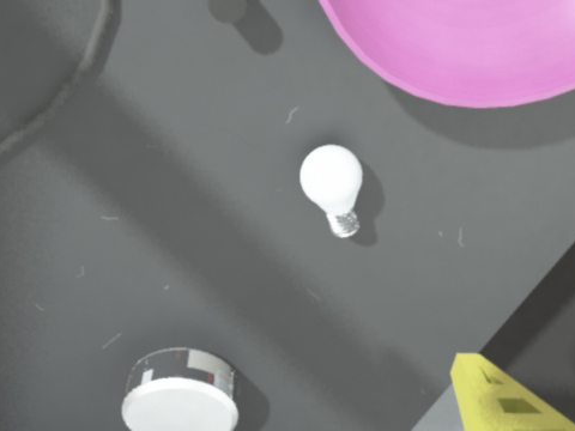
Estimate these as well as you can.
In this image, the depth of the bulb located at (333, 186) is roughly 11 in.
The spot at (221, 30) is at a depth of 10 in.
Measured from the camera, the can located at (181, 393) is 14 in away.
Between the spot at (447, 380) and the spot at (568, 211), the nearer to the camera turns out to be the spot at (568, 211).
The spot at (474, 286) is at a depth of 14 in.
The z-distance from the camera to the spot at (187, 298) is 14 in.
From the lens, the spot at (175, 133) is about 11 in away.
The depth of the spot at (114, 58) is 10 in.
